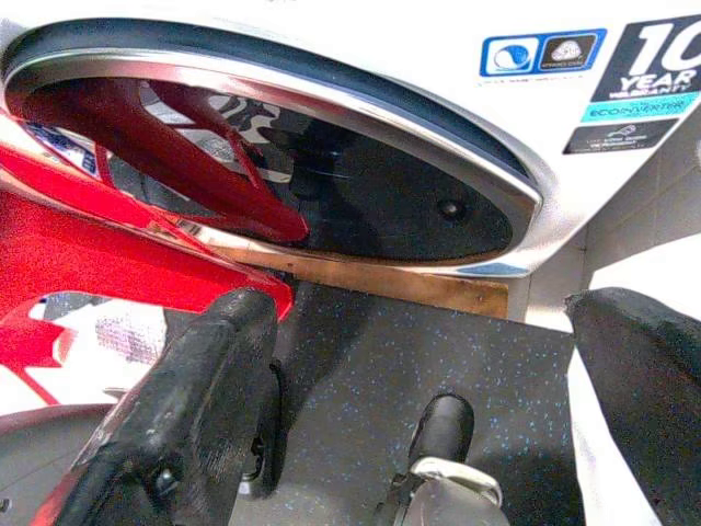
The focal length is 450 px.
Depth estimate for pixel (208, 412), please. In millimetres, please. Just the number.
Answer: 63
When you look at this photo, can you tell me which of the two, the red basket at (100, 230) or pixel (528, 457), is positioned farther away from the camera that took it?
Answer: pixel (528, 457)
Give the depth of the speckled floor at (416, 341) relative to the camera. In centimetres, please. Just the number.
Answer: 62.8
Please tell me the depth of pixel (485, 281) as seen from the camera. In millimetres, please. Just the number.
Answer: 676
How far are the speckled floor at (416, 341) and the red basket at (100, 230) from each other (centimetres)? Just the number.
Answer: 42.1
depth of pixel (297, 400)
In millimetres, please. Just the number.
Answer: 651
